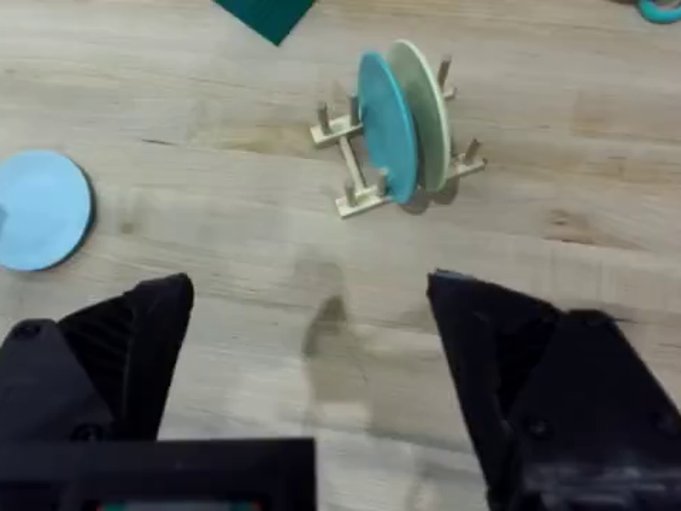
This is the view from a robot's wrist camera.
Prompt: What's the range from the camera to the rack at column 351, row 166, in inches? Return JSON.
Response: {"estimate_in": 17.6}

Prompt: What's the range from the camera to the surface at column 0, row 122, in inches? Return JSON.
Response: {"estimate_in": 19.2}

Prompt: What's the range from the camera to the surface at column 224, row 58, in inches? Return JSON.
Response: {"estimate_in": 19.0}

Prompt: What's the range from the camera to the surface at column 416, row 253, in inches? Return JSON.
Response: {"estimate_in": 17.5}

Prompt: What's the range from the camera to the surface at column 592, row 260, in inches? Return JSON.
Response: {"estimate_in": 17.2}

